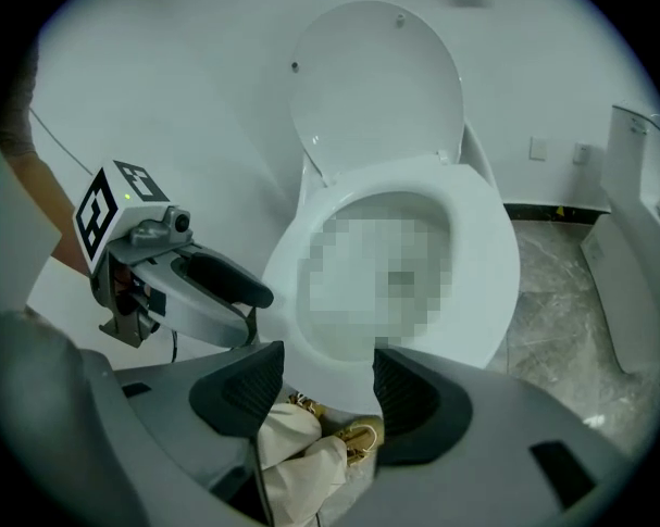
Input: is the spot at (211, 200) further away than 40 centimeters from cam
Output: yes
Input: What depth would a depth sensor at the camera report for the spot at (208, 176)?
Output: 60.8 centimeters
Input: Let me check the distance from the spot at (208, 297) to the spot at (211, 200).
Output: 79.7 centimeters
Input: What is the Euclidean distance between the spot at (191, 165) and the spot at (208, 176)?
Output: 9.2 centimeters
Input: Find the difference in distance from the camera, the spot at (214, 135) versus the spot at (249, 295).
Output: 40.3 centimeters
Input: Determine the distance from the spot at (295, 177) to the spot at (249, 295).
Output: 91.1 centimeters
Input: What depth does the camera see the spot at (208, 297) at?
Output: 9.4 centimeters
